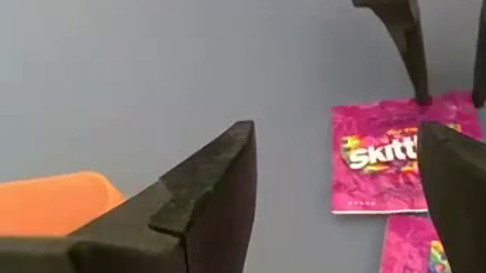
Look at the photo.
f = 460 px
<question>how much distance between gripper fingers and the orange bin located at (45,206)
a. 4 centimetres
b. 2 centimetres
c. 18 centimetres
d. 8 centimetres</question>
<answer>c. 18 centimetres</answer>
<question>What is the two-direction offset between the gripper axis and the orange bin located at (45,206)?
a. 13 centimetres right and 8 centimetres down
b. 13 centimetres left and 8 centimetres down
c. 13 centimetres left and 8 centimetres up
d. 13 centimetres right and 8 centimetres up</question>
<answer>b. 13 centimetres left and 8 centimetres down</answer>
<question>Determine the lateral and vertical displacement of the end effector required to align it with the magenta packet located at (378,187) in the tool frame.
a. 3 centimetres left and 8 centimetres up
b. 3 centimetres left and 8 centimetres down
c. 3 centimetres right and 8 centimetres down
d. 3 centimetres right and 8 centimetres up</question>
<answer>c. 3 centimetres right and 8 centimetres down</answer>
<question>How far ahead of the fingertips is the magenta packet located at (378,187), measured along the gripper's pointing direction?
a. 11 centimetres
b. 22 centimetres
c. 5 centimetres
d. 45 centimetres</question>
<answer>a. 11 centimetres</answer>
